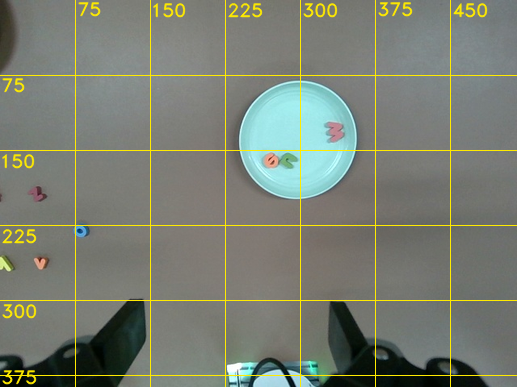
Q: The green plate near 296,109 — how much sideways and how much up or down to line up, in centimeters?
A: Right 7.5 cm, then up 16.2 cm
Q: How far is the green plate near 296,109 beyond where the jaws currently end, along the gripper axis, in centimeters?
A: 39.2 cm
